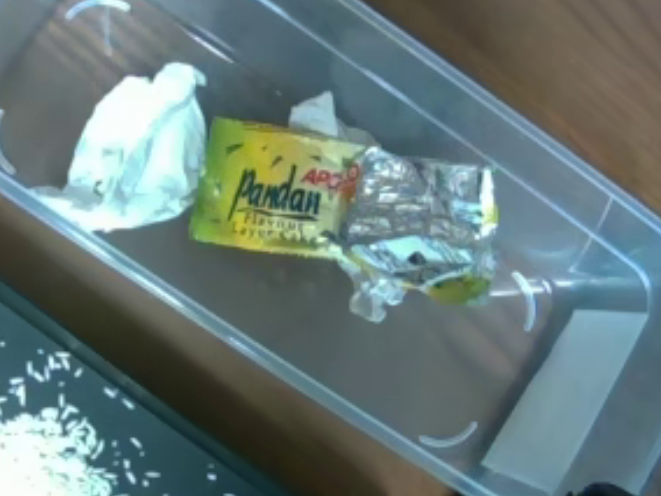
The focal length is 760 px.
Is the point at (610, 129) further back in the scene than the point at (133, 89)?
yes

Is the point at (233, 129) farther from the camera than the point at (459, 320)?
no

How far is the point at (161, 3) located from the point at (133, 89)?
63 mm

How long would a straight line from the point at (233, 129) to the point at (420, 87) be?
84 mm

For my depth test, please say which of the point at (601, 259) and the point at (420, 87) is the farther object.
the point at (601, 259)

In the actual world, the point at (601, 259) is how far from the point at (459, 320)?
75 mm

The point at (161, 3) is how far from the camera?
362 mm

